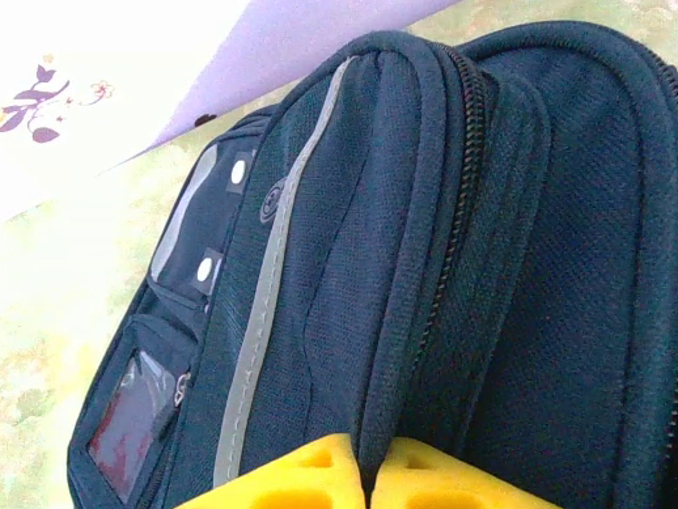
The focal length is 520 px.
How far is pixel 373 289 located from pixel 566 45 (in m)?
0.065

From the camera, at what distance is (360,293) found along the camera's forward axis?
89 mm

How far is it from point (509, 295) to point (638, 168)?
30 mm

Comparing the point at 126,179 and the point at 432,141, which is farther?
the point at 126,179

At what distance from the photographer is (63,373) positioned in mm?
455

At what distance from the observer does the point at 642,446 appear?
7.2 centimetres

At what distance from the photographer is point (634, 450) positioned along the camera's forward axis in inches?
2.86

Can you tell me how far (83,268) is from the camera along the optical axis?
19.62 inches

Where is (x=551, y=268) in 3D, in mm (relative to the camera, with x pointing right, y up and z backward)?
(37, -3, -88)

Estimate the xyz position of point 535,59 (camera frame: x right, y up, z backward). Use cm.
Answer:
(4.2, 4.2, -10.9)

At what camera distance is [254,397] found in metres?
0.119

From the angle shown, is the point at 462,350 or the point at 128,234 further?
the point at 128,234

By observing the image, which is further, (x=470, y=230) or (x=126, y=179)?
(x=126, y=179)

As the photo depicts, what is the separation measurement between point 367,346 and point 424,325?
10 millimetres

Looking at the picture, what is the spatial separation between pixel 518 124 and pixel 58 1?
429 mm

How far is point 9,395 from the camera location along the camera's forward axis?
0.463m

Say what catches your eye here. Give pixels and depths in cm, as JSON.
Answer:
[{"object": "student bag", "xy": [494, 285], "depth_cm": 8.9}]

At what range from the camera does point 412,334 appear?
0.081 m
